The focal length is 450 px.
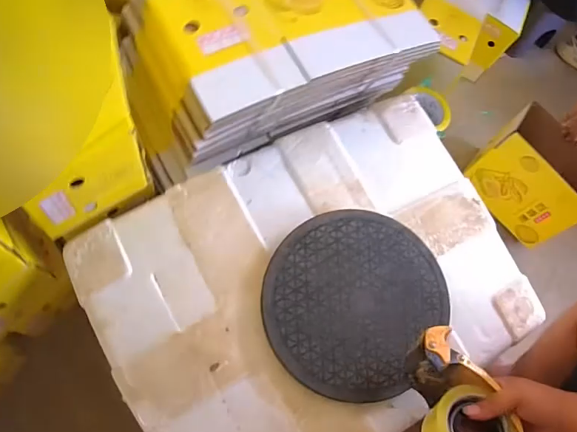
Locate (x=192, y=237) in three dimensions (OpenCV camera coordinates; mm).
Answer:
(-124, 25, 571)

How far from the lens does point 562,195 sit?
0.795 metres

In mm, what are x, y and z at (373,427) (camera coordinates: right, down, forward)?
(99, 264, 516)

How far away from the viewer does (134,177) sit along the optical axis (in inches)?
21.48

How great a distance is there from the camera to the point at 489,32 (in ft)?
2.935

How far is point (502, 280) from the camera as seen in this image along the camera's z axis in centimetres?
61.1

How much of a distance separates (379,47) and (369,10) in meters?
0.080

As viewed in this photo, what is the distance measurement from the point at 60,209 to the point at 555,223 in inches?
36.08

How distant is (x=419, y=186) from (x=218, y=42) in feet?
1.145

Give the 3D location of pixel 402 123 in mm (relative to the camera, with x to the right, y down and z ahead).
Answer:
(170, -145, 675)

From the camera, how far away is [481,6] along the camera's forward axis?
878 millimetres

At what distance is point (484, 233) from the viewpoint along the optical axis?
0.631 meters

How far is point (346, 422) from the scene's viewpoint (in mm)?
512

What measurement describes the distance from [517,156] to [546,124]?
133mm

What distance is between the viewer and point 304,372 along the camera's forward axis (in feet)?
1.696

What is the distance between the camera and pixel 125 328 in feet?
1.699

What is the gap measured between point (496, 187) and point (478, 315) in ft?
1.358
